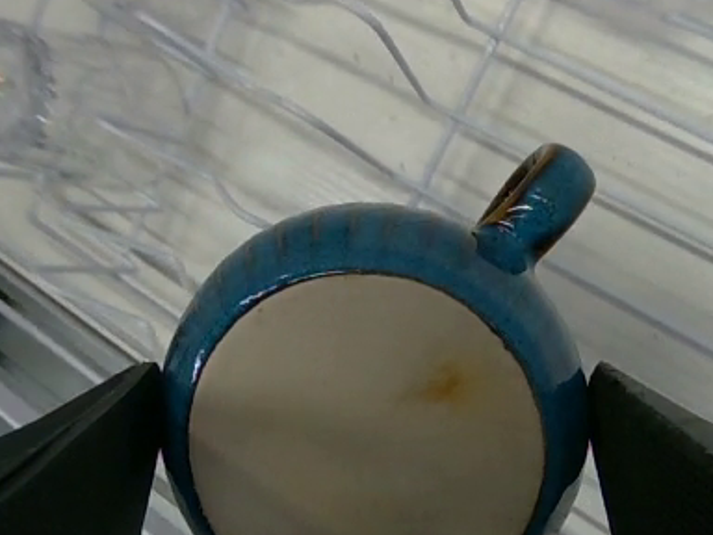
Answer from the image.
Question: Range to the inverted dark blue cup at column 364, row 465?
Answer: 12.1 cm

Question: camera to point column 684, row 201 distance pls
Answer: 25.3 cm

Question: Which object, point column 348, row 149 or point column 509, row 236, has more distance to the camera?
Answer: point column 348, row 149

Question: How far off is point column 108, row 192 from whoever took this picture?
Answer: 35.5 cm

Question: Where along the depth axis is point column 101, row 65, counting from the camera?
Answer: 27.7 cm

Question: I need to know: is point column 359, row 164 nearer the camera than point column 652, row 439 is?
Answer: no

